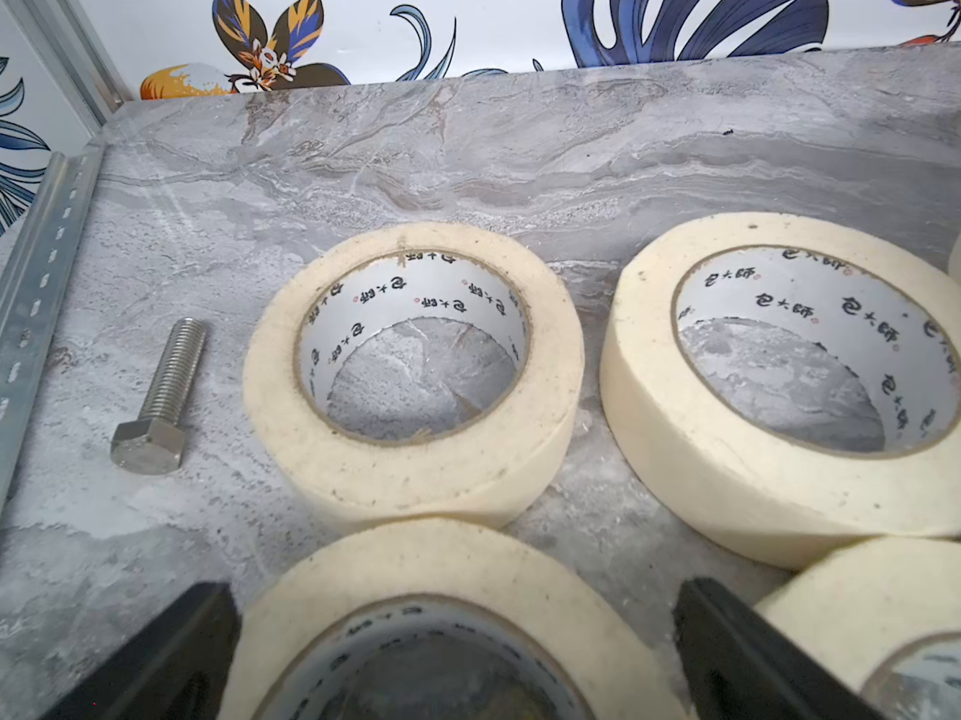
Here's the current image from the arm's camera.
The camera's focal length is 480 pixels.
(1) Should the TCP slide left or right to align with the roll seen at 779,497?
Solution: Right.
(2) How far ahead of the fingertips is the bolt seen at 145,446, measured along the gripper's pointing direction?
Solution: About 0.072 metres along the axis.
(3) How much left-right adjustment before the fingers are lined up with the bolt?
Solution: That's 0.107 metres to the left.
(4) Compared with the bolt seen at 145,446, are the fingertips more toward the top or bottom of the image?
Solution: The fingertips are nearer the bottom of the image than the bolt seen at 145,446.
